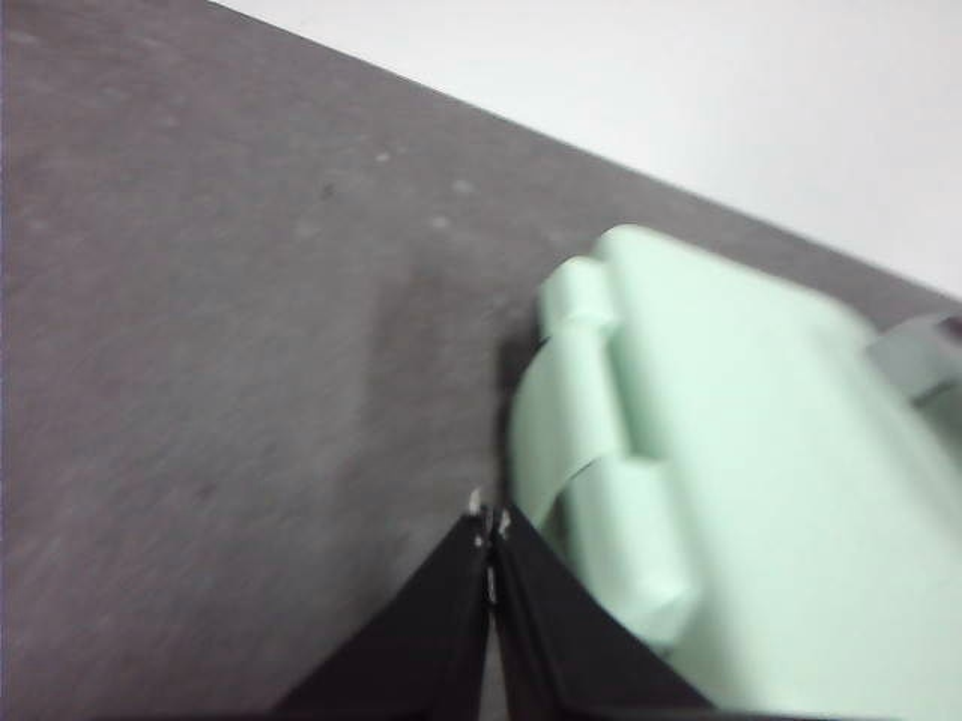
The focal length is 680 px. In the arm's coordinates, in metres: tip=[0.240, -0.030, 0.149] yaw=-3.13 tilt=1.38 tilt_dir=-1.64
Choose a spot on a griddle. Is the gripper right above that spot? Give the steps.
Griddle: at (753, 481)
Where the gripper would land: below the picture
Error right in the picture: about 0.102 m
Error up in the picture: about 0.079 m
Picture right, in the arm's axes = (cos(yaw), sin(yaw)) = (cos(-3.13), sin(-3.13)) = (-1.000, -0.012)
Picture up, in the arm's axes = (-sin(yaw), cos(yaw)) = (0.012, -1.000)
Move = error right * picture right + error up * picture up = 0.102 * (-1.000, -0.012) + 0.079 * (0.012, -1.000) = (-0.101, -0.080) m
Target = tip + move = (0.240, -0.030) + (-0.101, -0.080) = (0.139, -0.110) m
Distance to move = sqrt((-0.101)^2 + (-0.080)^2) = 0.129 m
Lined up (within 0.02 m)? 0.129 >= 0.02, so no
